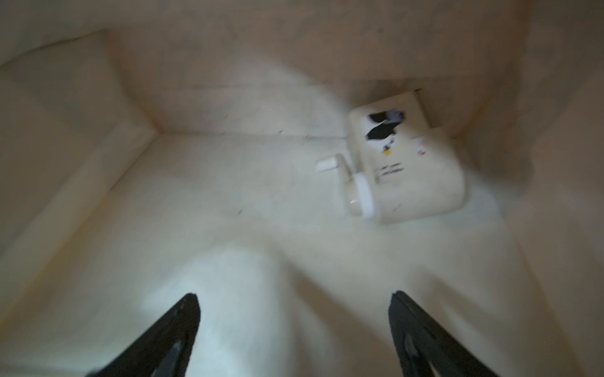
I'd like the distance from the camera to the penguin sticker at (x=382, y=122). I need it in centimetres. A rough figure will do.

Approx. 17 centimetres

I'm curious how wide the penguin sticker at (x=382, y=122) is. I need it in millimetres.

Approx. 25 millimetres

